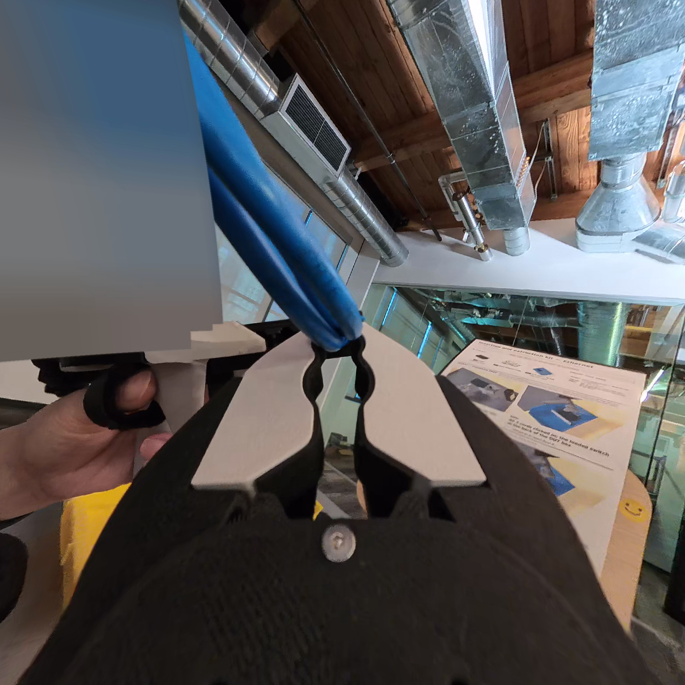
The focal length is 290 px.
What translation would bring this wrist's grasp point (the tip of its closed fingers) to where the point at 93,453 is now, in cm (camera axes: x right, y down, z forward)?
(-14.8, 7.4, 2.8)

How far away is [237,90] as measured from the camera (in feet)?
6.792

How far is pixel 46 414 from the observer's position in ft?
0.535

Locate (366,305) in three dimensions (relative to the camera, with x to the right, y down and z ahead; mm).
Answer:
(346, -522, 4063)

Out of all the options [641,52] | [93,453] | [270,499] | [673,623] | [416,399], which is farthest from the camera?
[673,623]

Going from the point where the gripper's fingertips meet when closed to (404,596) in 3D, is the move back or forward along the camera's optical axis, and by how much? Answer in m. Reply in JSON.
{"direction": "back", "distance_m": 0.101}

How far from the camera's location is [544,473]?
0.393 meters

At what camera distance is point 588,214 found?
218.4cm

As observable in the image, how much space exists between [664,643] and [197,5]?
18.509ft

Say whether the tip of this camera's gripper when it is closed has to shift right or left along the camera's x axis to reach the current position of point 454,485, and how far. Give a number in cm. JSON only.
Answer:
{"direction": "right", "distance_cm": 2.6}

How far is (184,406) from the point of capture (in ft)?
0.464

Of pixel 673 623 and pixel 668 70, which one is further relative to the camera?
pixel 673 623

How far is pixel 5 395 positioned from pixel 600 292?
450.8 cm

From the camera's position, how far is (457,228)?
11.086ft

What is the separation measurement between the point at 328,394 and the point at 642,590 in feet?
13.909

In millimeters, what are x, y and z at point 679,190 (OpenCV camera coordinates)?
(2016, -909, 1718)

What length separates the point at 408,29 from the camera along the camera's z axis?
1394 mm

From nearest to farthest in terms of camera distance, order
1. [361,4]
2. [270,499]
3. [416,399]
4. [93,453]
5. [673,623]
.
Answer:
[270,499] → [416,399] → [93,453] → [361,4] → [673,623]

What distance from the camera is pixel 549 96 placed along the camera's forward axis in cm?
183.1

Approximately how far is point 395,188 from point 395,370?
3.990 m

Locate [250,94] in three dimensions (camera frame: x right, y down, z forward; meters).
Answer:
(-0.664, -1.801, 2.086)

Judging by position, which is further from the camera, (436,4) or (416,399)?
(436,4)

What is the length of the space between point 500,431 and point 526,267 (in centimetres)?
325.8

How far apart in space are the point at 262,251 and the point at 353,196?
10.326 feet

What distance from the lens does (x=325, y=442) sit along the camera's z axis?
387.8 cm

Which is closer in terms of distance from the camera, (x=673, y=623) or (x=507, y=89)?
(x=507, y=89)

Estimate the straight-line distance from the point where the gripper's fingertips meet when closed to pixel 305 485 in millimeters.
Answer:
83
